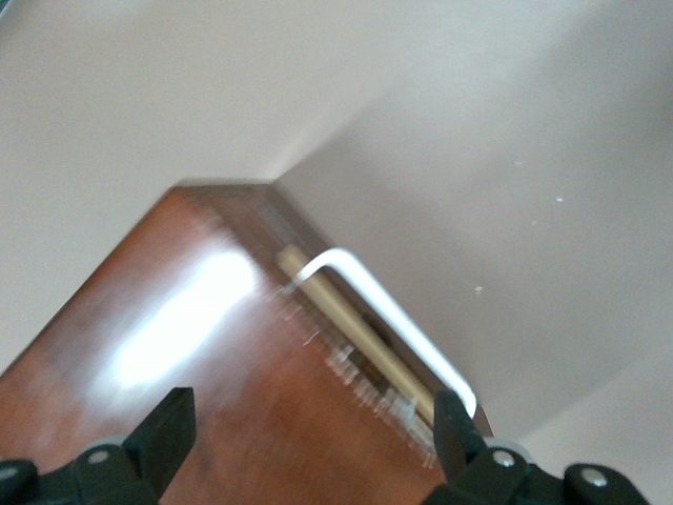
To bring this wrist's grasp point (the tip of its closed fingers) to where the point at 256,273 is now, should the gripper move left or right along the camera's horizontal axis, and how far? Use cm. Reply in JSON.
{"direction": "left", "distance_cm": 3.9}

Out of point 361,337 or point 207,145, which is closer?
point 361,337

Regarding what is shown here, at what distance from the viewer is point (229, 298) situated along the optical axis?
0.812 feet

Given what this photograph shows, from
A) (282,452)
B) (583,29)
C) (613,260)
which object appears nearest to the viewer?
(282,452)

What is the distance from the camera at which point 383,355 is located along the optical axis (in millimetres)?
299

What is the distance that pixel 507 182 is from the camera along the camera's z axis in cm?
41.7

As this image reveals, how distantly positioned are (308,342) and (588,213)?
33.3cm

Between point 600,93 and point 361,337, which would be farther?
point 600,93

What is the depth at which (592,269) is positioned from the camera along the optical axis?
0.422 meters

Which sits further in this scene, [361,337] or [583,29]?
[583,29]

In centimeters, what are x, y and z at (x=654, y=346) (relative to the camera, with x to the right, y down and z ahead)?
(33.4, 9.5, 42.8)

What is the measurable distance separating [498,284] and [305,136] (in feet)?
0.858

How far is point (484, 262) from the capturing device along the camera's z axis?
0.436 metres

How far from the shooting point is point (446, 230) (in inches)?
17.11

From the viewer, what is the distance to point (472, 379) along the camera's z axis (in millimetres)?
463

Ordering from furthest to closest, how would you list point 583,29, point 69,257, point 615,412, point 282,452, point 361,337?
point 69,257 > point 615,412 > point 583,29 > point 361,337 > point 282,452

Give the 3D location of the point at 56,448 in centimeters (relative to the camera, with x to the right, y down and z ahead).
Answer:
(-20.4, 13.8, 29.1)

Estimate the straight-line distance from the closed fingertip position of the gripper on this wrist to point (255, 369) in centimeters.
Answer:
10.1

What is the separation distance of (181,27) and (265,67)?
10.0 centimetres

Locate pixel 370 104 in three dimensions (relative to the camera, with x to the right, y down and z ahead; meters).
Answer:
(0.032, -0.157, 0.420)

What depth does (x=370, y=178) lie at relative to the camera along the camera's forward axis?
0.434 m

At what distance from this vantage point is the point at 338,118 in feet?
1.399

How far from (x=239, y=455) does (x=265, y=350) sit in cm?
7.9

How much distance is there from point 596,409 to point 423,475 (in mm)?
308

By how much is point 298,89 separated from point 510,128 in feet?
0.723

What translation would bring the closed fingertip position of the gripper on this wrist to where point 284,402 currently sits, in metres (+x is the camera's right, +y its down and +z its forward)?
(-0.025, 0.030, 0.093)

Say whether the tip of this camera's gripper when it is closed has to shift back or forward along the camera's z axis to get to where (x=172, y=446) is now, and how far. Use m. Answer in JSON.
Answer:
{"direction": "back", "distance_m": 0.032}
